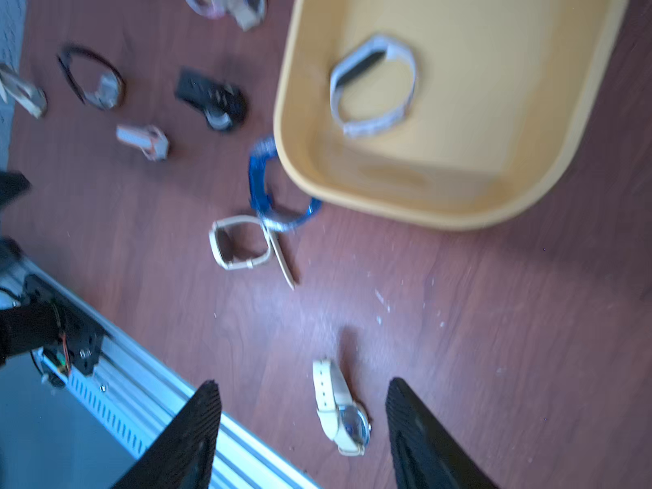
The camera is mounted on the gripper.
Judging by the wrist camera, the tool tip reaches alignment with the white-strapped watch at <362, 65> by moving up.
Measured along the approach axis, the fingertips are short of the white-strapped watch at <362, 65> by 18.8 cm.
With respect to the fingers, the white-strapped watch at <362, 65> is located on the right.
